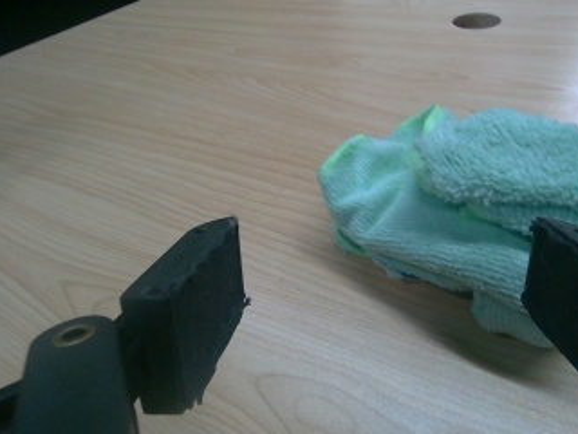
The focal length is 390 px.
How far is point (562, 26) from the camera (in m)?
0.382
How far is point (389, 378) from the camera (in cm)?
15.5
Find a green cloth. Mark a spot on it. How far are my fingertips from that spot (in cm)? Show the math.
Where the fingertips would meet: pixel (380, 239), depth ≈ 11.2 cm
Green cloth: pixel (439, 190), depth ≈ 16.3 cm
Ahead = object depth − fingertip depth = 16.3 − 11.2 = 5.1 cm
Right of the fingertips ≈ 2.8 cm
Down from the fingertips ≈ -1.7 cm
Total distance = √(ahead² + right² + down²) = √(5.1² + 2.8² + (-1.7)²) = 6.1 cm
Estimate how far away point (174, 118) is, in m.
0.331
